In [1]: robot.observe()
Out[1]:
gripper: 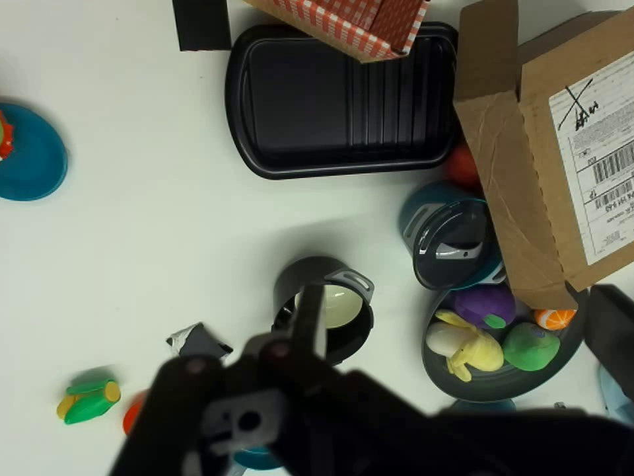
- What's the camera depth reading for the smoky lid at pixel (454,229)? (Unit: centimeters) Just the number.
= 49.7
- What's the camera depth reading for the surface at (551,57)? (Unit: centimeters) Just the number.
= 40.0
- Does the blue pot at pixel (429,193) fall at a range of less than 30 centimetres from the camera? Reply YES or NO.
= NO
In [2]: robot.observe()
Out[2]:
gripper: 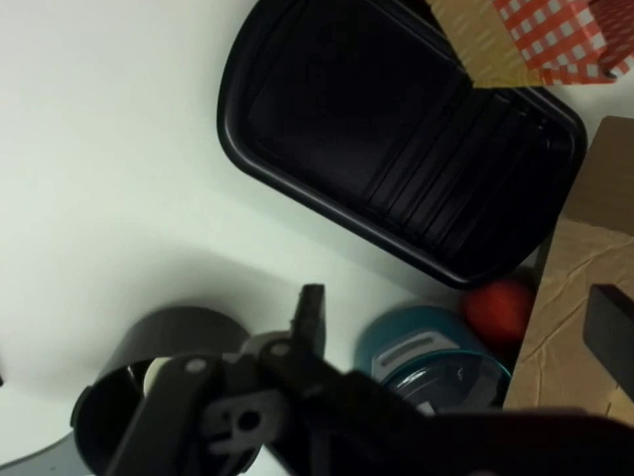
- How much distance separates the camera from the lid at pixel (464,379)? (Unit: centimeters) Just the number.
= 30.3
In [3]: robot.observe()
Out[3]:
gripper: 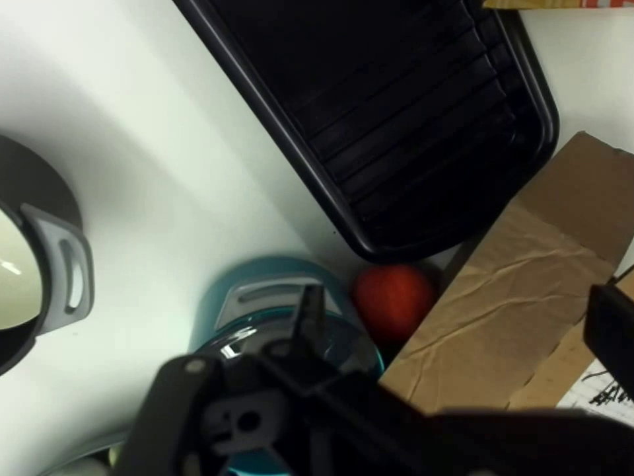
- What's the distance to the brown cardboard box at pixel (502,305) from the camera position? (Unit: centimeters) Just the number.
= 23.6
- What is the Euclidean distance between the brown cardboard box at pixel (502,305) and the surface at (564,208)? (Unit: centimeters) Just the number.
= 5.9
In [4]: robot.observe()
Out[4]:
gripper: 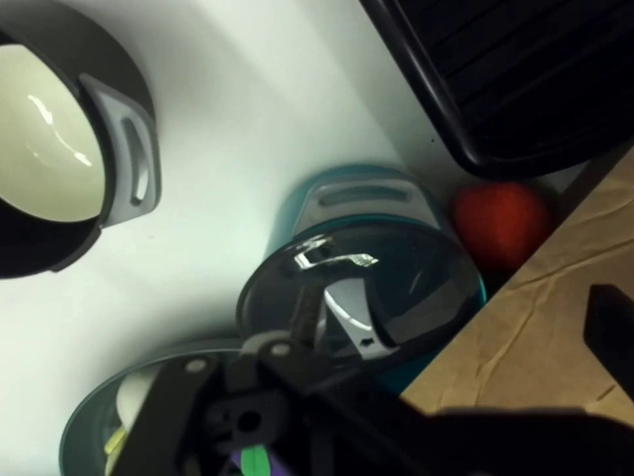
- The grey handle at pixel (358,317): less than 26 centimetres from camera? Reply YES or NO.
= YES
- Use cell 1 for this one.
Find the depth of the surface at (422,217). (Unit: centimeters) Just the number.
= 50.5
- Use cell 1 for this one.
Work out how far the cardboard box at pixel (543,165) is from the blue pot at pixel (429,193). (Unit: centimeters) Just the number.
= 12.5
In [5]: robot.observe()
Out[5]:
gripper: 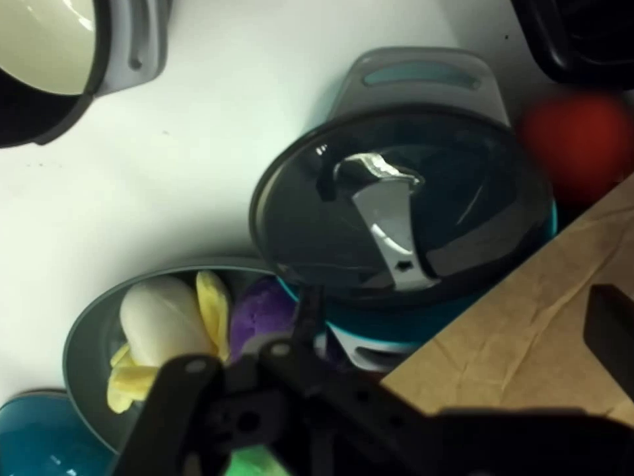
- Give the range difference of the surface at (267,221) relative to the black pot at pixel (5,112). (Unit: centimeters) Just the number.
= -3.6
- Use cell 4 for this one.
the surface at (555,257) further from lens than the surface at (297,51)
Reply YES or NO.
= NO
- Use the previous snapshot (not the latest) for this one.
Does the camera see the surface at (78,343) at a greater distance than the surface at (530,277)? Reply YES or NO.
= YES
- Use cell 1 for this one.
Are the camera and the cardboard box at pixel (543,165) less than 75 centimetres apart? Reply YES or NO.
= YES
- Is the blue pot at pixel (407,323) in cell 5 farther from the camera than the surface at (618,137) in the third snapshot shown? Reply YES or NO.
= NO
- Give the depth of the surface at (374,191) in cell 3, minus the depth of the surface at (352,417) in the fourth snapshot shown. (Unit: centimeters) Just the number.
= 21.9
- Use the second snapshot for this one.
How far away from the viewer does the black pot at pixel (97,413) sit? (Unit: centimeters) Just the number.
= 33.0
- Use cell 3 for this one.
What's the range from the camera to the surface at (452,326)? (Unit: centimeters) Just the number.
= 24.8
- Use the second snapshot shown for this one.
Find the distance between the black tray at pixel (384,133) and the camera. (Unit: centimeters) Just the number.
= 33.5
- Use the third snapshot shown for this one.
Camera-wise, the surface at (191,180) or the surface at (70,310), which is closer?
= surface at (70,310)
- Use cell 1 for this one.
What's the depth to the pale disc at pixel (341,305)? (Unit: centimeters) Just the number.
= 60.8
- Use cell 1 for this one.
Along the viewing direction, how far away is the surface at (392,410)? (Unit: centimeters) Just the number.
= 8.7
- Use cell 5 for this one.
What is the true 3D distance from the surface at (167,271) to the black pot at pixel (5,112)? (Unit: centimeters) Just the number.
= 10.4
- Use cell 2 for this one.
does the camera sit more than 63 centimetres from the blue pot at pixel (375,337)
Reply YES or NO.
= NO
